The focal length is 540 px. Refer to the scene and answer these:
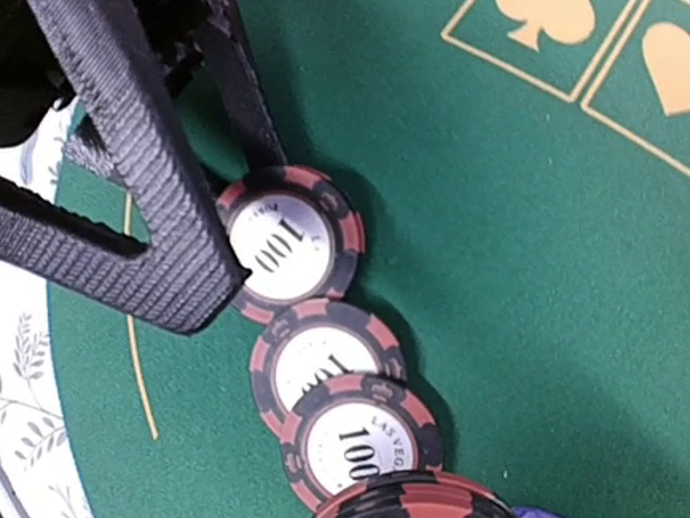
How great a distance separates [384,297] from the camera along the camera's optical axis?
136mm

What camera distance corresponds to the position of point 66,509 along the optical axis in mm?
153

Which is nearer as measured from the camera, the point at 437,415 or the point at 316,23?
the point at 437,415

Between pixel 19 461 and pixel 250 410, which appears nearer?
pixel 250 410

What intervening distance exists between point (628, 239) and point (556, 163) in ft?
0.089

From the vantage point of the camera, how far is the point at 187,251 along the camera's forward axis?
0.081m

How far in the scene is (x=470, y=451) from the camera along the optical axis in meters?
0.123

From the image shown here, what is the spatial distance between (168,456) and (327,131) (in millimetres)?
103

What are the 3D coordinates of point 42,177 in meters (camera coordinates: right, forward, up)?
(-0.114, 0.181, 0.031)

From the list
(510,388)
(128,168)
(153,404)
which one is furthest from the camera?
(153,404)

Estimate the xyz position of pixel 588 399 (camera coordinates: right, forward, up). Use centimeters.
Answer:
(5.8, 11.8, -3.4)

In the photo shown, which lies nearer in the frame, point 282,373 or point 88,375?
point 282,373

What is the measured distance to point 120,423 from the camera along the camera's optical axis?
0.150 metres

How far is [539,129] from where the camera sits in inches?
5.28

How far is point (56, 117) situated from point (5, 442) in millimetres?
121

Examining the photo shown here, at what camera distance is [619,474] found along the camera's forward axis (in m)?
0.112

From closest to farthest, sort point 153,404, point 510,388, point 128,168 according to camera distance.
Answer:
1. point 128,168
2. point 510,388
3. point 153,404

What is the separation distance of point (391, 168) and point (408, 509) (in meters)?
0.093

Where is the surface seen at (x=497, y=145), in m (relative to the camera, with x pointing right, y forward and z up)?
(0.040, 0.136, 0.030)

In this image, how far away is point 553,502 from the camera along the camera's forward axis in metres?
0.115

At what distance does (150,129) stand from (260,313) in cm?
7.1

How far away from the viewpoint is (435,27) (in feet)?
0.486
